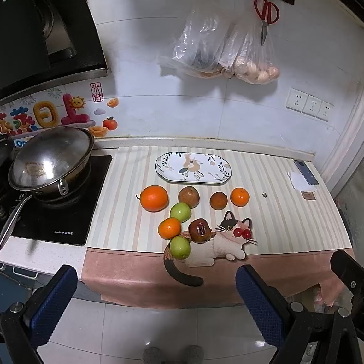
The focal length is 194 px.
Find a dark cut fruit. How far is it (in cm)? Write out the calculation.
Position in the image: (200, 231)
Edges: (194, 220), (205, 242)
Size in the image = sqrt((205 - 194)^2 + (242 - 220)^2) = 25 px
True size: about 6.5 cm
Distance = focal length * true size / size in the image = 194 * 6.5 / 25 = 50.4 cm
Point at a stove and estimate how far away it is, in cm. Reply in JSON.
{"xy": [40, 213], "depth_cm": 61.5}
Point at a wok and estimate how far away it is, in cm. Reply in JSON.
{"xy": [50, 163], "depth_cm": 49.9}
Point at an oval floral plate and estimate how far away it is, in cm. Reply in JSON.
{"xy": [192, 168], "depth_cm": 71.5}
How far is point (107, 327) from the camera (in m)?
1.043
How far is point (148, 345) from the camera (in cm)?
97.5
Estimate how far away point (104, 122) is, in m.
0.730
